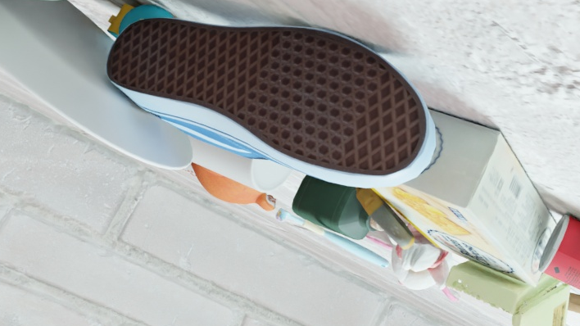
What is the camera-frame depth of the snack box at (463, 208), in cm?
57.9
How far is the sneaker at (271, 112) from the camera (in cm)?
49.4
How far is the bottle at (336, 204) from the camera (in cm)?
93.2
